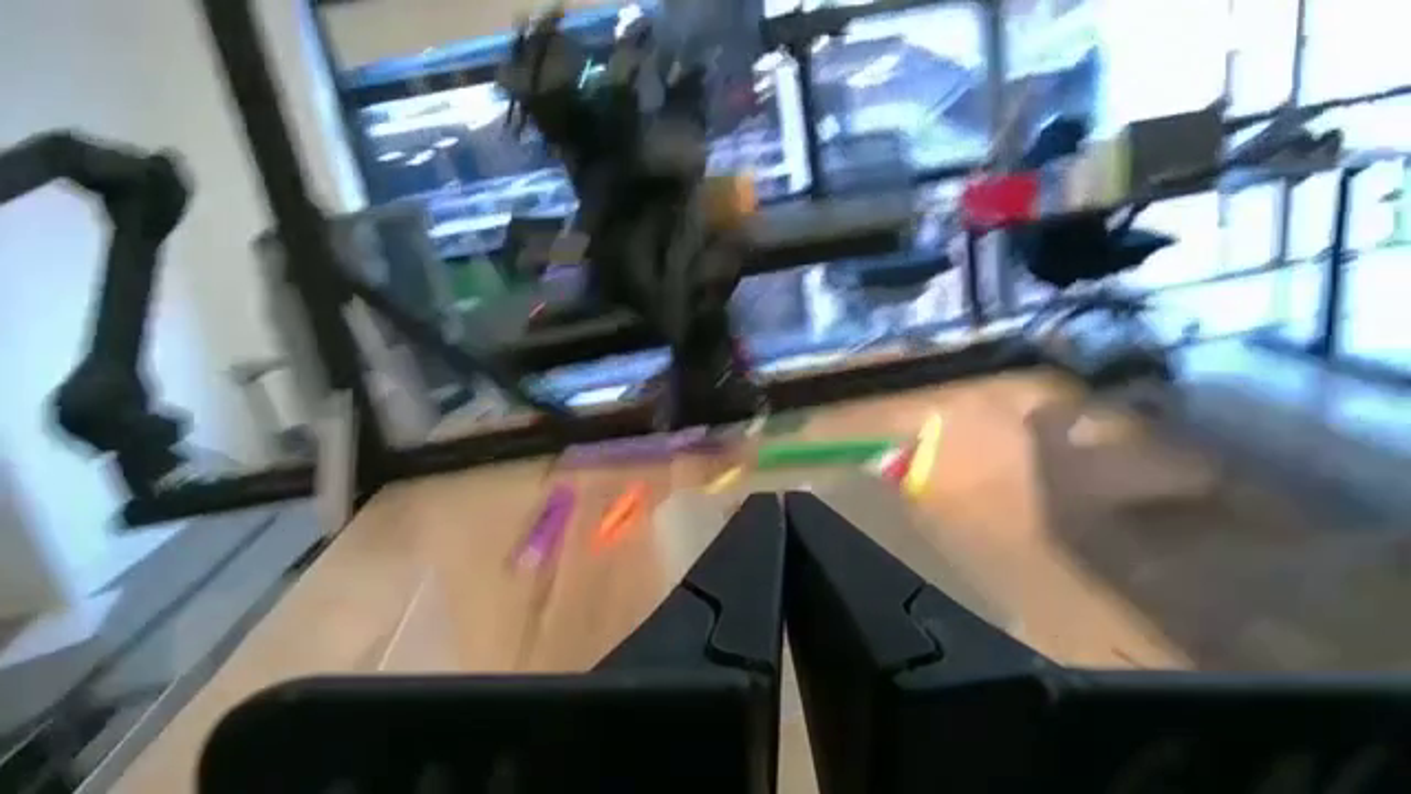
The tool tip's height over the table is 220 millimetres.
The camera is 274 millimetres above the table.
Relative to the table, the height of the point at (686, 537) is 61 millimetres.
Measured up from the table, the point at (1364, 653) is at 0 millimetres.
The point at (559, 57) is 354 millimetres above the table.
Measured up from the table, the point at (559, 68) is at 346 millimetres.
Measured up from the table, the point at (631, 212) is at 247 millimetres.
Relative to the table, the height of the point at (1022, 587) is 0 millimetres.
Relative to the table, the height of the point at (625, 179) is 269 millimetres.
